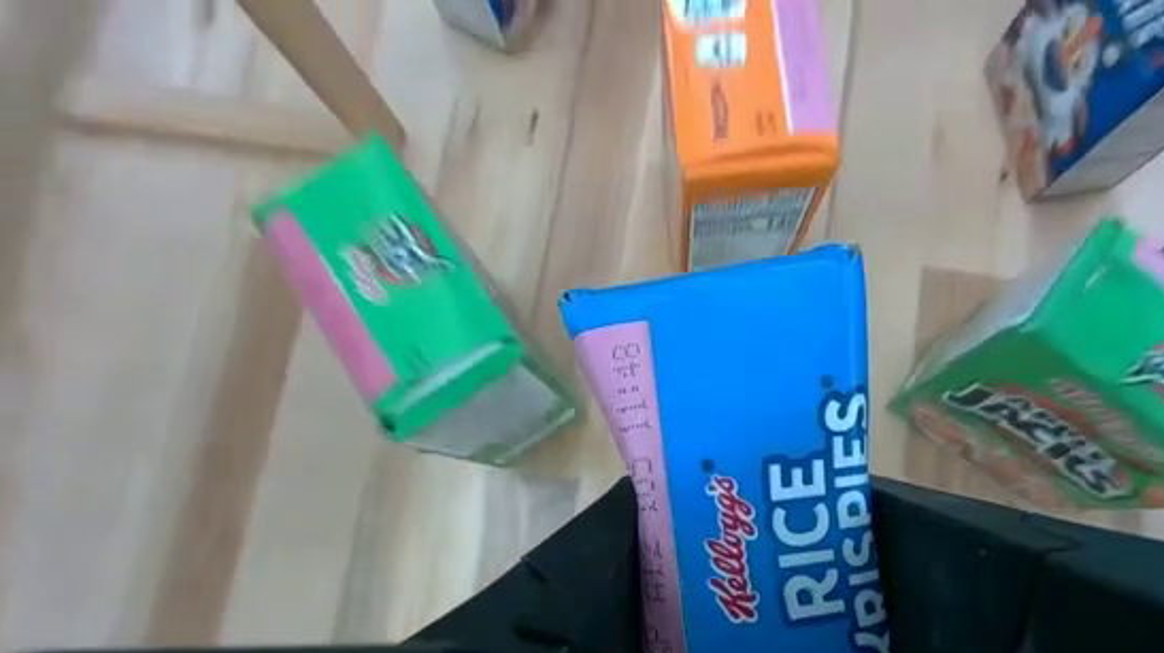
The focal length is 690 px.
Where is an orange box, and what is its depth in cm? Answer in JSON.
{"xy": [750, 94], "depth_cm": 19.2}
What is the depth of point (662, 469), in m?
0.087
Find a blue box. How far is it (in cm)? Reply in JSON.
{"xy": [722, 352], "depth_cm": 8.6}
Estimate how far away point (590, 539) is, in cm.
8.1
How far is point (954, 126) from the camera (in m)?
0.321
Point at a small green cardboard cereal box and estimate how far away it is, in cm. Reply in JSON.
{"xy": [467, 396], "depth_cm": 17.6}
